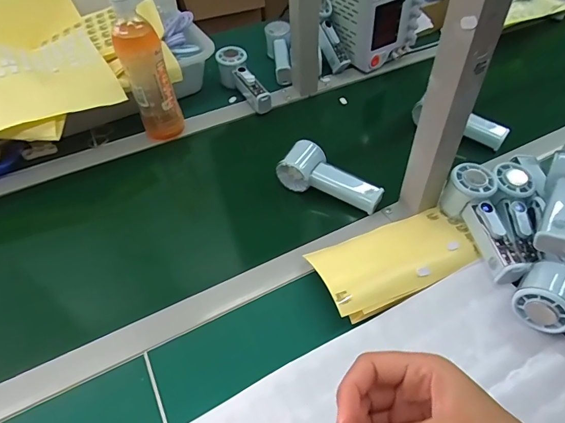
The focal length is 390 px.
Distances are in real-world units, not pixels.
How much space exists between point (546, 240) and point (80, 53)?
29.05 inches

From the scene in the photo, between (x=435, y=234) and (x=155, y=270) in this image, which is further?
(x=155, y=270)

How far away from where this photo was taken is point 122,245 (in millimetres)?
1229

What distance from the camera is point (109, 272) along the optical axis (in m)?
1.25

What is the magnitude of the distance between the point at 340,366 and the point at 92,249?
0.99 meters

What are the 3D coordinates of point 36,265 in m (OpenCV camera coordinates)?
(-0.656, 0.144, 1.093)

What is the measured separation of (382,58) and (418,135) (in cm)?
36.1

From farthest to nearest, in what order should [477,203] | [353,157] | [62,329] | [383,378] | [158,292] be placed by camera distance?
[158,292]
[62,329]
[353,157]
[477,203]
[383,378]

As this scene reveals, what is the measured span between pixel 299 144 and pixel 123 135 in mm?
320

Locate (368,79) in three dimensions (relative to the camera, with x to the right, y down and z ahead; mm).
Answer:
(181, -276, 809)

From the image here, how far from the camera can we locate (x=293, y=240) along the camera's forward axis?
125.8 centimetres

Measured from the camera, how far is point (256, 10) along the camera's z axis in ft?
7.41

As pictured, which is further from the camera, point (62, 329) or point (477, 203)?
point (62, 329)

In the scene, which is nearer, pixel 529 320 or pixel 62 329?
pixel 529 320

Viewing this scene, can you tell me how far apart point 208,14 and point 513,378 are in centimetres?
228.3

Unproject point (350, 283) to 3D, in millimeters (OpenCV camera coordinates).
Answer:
(77, 80, 433)

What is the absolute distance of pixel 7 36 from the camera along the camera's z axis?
0.70 meters

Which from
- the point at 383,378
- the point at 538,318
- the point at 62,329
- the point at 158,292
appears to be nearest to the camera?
the point at 383,378

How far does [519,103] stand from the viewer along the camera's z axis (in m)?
1.04

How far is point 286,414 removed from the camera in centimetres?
36.9

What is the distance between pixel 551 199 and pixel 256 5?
7.031 feet

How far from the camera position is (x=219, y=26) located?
2.28 meters

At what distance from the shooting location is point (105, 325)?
4.233 ft
